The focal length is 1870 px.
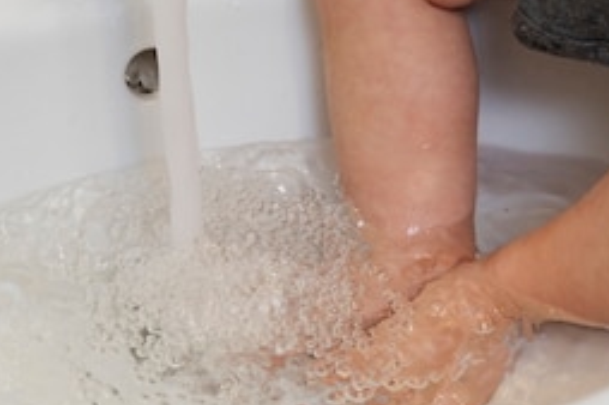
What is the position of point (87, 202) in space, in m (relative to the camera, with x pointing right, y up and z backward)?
(-0.11, 0.00, -0.97)

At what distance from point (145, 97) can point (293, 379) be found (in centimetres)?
19

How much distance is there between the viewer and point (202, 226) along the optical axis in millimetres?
938

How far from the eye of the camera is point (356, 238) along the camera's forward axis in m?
0.92

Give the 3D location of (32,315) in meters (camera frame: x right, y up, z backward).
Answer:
(-0.13, -0.05, -0.90)

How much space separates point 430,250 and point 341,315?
5 cm

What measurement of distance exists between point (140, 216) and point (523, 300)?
225 mm

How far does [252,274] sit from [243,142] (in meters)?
0.12

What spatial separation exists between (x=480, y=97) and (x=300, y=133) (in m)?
0.10

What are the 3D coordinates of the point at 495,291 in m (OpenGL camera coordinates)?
(0.09, -0.04, -0.84)

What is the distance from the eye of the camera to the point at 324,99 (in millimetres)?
1013

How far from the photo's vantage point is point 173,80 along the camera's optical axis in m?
0.90

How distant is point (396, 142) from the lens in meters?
0.90

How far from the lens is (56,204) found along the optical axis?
0.97 m

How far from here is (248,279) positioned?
3.01 feet

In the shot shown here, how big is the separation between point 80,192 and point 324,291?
6.0 inches

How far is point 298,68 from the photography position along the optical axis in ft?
3.30

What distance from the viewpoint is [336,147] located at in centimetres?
94
